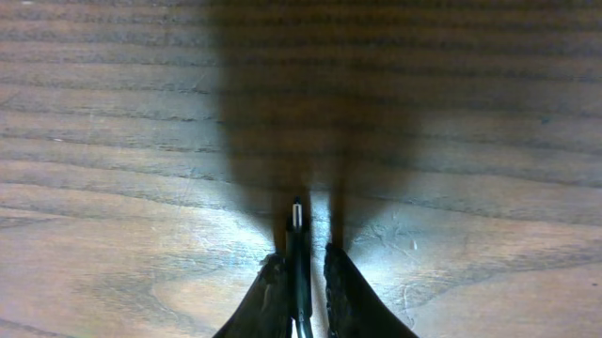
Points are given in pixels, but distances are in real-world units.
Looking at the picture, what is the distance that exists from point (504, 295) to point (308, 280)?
64 mm

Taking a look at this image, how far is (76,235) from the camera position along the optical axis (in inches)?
4.05

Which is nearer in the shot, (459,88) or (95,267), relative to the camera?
(459,88)

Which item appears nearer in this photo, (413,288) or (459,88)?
(459,88)

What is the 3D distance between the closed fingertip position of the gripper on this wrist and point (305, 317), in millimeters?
15

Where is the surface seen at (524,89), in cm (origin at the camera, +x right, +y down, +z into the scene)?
(5.0, -1.7, 6.6)

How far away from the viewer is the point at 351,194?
84 millimetres

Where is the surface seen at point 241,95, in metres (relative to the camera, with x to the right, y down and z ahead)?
(-0.014, -0.017, 0.073)

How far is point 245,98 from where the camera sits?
0.241ft

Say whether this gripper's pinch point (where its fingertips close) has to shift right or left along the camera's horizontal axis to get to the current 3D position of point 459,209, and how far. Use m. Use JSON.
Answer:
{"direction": "right", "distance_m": 0.044}

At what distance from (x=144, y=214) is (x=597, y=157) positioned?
12.3cm

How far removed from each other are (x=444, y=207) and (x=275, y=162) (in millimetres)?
48

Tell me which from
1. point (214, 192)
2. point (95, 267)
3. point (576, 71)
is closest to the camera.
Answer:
point (576, 71)

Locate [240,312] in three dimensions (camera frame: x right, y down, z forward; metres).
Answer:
(-0.012, 0.031, 0.065)

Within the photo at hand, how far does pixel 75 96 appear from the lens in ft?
0.252

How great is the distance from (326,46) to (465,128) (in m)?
0.038

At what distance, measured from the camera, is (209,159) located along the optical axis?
8.3 cm

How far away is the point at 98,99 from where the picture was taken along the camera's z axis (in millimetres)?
77

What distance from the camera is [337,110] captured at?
73mm

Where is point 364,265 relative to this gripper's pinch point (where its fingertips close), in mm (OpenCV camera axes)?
(21, -4, 2)

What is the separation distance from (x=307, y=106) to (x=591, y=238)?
87 millimetres

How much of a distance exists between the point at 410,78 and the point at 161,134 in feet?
0.207

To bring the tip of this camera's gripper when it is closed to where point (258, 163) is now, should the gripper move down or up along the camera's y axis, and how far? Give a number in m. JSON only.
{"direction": "up", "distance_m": 0.036}

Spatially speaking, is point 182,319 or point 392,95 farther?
point 182,319

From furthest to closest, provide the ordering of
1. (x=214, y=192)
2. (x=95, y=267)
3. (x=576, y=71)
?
(x=95, y=267) → (x=214, y=192) → (x=576, y=71)

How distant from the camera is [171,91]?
0.074m

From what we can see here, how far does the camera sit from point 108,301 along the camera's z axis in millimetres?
121
